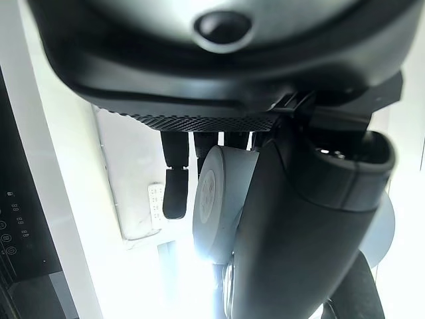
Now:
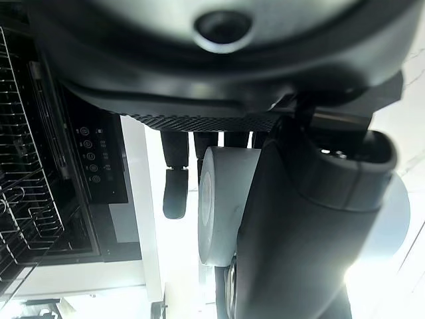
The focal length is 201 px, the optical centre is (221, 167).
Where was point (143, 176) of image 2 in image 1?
[71, 235]
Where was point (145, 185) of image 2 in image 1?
[77, 245]
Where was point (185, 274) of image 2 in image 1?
out of view
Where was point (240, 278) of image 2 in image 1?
on the gripper
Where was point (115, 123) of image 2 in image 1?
[28, 180]
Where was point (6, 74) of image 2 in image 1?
out of view
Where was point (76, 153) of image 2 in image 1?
out of view
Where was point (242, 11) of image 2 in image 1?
on the gripper
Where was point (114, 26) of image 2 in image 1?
on the gripper
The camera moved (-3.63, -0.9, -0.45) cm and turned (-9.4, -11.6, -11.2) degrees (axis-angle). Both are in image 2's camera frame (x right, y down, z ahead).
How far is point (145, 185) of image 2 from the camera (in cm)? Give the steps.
Same point in image 1: (77, 245)
Lens distortion: small
Without the rotation = (77, 245) rotated by (9.4, 11.6, 11.2) degrees = (128, 182)
Parallax in x = 128 - 145 = -17 px
Pixels from centre = 128 - 221 = -93 px
Depth = (focal length * move right - pixels from centre * move ahead) / parallax = (201 * (-3.63) - (-93) * (-0.45)) / (-17) = (-729.63 - 41.85) / (-17) = -771.48 / (-17) = 45.4 cm
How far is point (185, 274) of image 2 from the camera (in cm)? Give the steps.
Same point in image 1: out of view, so can't triangulate
Depth by eye ~ 79.1 cm
